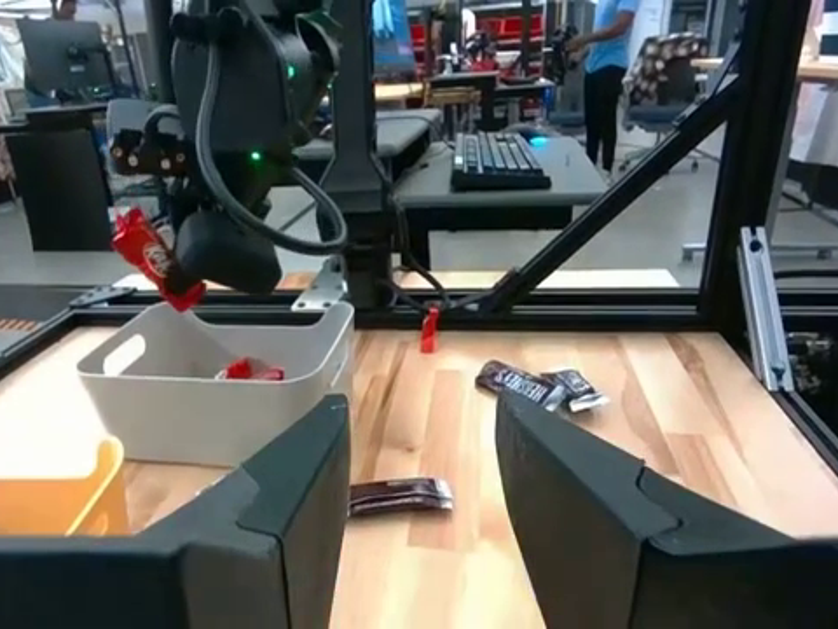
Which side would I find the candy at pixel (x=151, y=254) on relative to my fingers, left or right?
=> Left.
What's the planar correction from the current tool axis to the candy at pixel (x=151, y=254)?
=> Left 15.1 centimeters, down 2.7 centimeters.
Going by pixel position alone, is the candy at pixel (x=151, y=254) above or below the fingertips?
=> Above.
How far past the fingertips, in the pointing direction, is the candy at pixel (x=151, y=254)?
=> 25.1 centimeters.
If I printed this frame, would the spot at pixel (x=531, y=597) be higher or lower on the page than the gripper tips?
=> Lower.
